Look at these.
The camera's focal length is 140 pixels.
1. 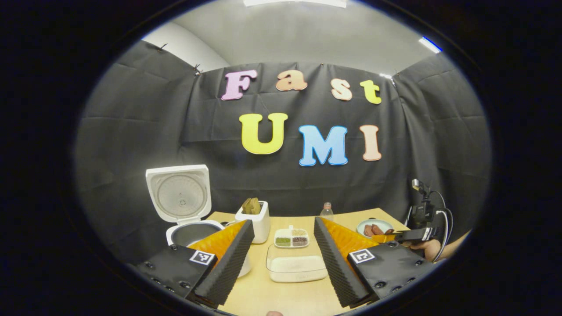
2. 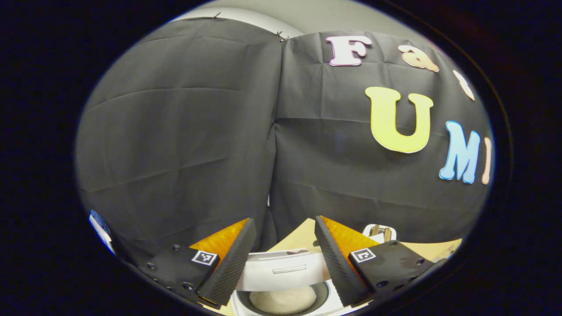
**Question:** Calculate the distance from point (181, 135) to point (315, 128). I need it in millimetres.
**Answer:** 585

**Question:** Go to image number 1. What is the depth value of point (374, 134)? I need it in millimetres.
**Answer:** 922

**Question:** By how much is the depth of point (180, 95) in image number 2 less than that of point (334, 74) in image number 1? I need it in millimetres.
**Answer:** 528

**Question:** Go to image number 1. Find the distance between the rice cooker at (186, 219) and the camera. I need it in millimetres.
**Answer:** 435

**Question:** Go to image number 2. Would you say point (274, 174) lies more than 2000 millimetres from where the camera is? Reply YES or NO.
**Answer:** NO.

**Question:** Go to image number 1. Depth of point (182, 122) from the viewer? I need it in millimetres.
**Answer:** 938

